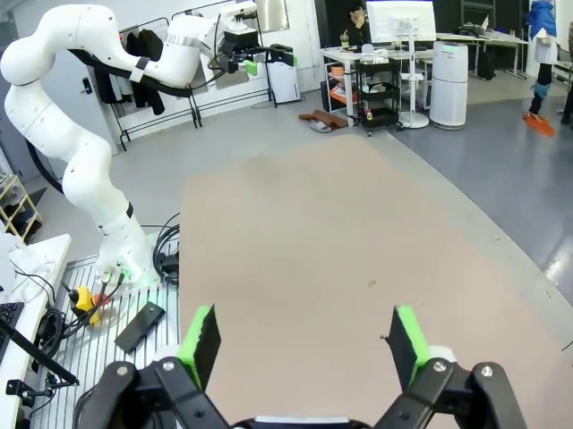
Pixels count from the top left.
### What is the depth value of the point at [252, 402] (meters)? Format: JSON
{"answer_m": 0.41}

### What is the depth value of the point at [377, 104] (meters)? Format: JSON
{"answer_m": 3.11}

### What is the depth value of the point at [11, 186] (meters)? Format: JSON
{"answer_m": 2.25}

